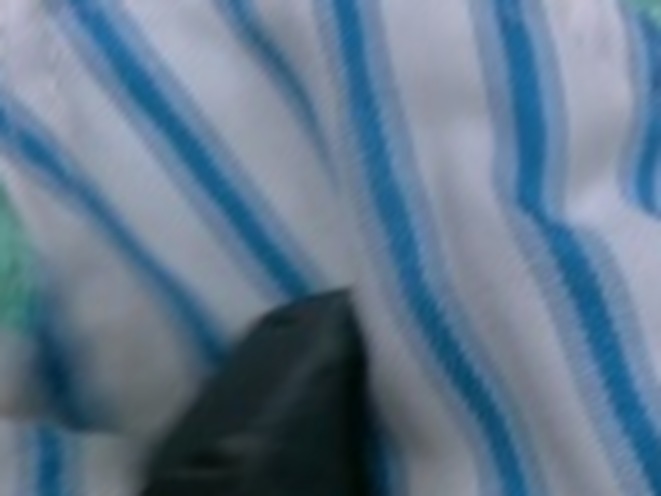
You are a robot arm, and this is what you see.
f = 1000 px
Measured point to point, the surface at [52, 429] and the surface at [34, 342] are 0.01 m apart.
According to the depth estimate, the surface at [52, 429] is 0.10 m from the camera.
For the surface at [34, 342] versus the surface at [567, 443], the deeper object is the surface at [34, 342].
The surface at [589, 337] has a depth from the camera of 0.08 m.
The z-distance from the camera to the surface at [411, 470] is 0.09 m.
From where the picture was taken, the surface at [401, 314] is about 0.09 m away.
